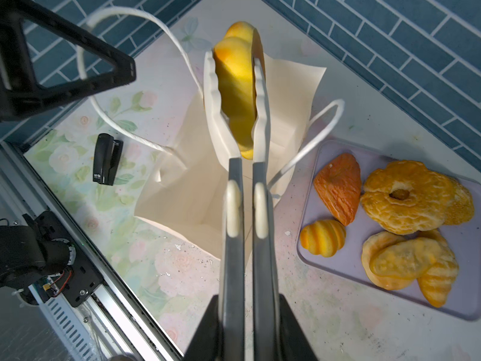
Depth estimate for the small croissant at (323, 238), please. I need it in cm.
Approximately 39.4 cm.
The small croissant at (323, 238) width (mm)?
Approximately 86 mm.
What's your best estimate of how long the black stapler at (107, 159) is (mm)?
Approximately 100 mm.
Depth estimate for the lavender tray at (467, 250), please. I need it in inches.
Approximately 17.0 in.
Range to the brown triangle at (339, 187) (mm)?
Approximately 416 mm.
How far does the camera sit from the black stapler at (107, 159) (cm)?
Approximately 44.1 cm.
